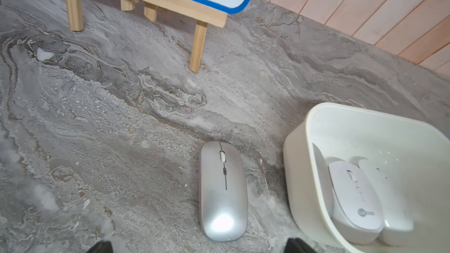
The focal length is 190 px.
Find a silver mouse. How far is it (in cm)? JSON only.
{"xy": [223, 192], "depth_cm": 20.5}
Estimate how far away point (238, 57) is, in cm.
32.3
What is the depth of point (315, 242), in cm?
23.2
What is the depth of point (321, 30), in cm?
40.6
